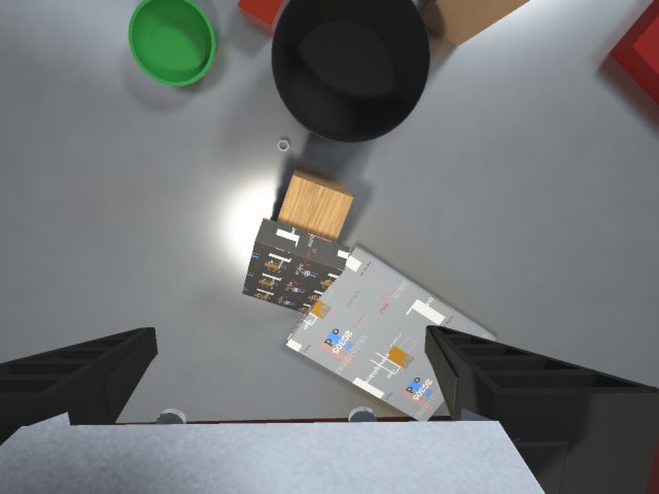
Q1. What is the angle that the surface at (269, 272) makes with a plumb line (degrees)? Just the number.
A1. 39

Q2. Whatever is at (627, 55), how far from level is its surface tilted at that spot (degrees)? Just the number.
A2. 90

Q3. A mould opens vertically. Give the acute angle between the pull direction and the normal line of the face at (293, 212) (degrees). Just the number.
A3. 0

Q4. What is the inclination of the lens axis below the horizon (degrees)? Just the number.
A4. 75

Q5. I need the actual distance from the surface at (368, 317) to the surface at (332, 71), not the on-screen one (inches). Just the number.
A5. 11.7

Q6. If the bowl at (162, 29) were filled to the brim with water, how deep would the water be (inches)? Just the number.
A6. 1.1

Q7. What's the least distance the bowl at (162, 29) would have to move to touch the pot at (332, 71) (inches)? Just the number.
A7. 2.7

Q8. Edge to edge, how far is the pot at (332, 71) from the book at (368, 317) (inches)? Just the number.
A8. 5.1

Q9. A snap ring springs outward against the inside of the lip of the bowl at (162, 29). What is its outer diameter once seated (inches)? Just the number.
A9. 3.1

